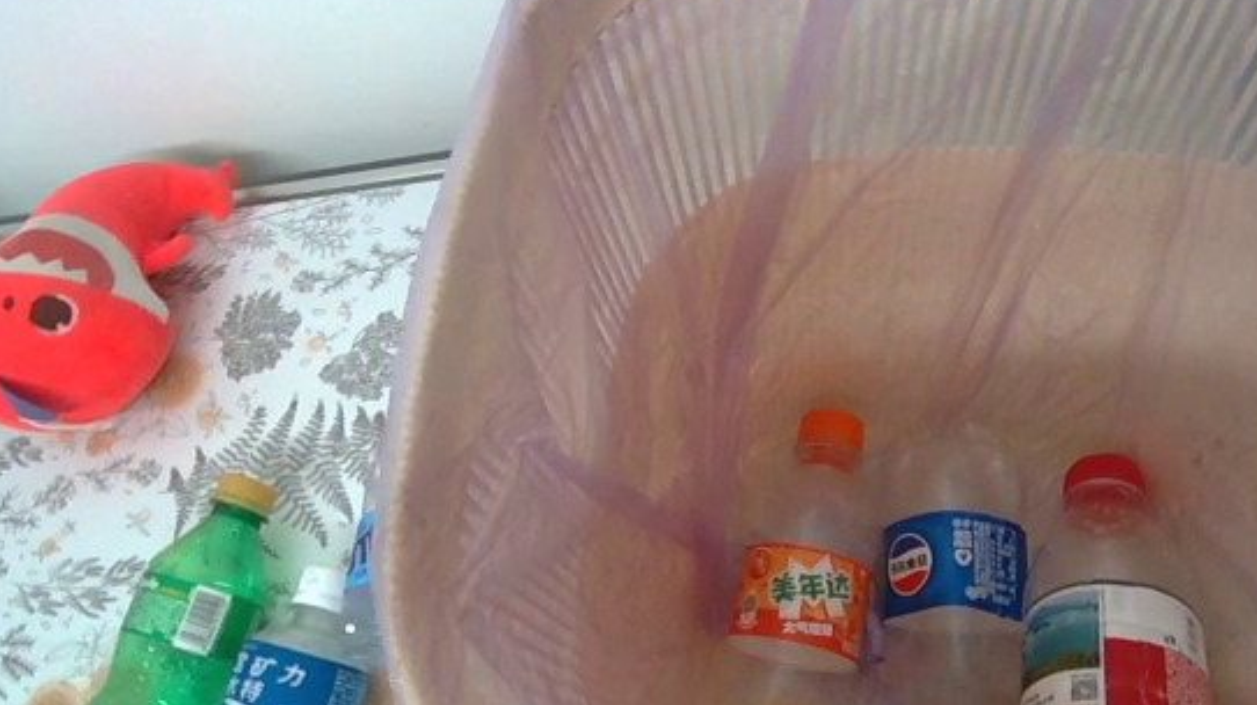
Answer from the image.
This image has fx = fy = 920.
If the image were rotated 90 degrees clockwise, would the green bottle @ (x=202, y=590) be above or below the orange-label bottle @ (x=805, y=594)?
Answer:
Above
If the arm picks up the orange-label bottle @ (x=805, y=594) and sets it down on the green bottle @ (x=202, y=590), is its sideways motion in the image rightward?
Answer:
No
